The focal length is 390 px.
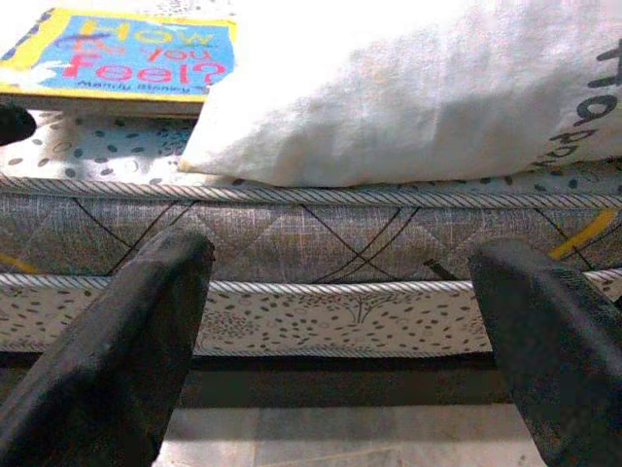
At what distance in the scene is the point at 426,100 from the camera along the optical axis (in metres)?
0.19

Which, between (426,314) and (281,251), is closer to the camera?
(281,251)

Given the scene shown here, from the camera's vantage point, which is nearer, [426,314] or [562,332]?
[562,332]

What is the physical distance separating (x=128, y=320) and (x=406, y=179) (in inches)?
7.78

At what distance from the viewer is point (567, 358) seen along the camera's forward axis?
0.07 meters

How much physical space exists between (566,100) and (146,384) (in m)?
0.21

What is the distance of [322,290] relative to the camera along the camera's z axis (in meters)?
0.27

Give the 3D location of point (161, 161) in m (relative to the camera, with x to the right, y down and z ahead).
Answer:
(-0.100, -0.046, 0.264)

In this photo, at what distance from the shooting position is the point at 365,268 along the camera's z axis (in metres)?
0.27

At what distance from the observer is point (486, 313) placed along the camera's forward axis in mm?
95

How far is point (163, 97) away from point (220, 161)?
0.251ft

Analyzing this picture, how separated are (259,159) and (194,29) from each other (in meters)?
0.20

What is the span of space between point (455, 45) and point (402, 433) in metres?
0.53

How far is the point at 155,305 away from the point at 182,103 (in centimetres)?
22.0

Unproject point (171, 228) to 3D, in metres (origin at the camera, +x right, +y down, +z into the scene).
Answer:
(-0.087, -0.001, 0.246)

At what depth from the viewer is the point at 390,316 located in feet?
1.05

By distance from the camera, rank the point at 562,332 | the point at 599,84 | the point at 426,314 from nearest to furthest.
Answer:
the point at 562,332
the point at 599,84
the point at 426,314

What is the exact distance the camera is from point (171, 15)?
40.8 centimetres

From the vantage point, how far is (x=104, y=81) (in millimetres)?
260

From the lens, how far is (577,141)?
0.678 feet

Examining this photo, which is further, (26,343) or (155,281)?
(26,343)

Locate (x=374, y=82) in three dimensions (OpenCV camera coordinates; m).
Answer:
(0.030, -0.071, 0.189)

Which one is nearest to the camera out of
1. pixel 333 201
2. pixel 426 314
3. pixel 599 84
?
pixel 599 84
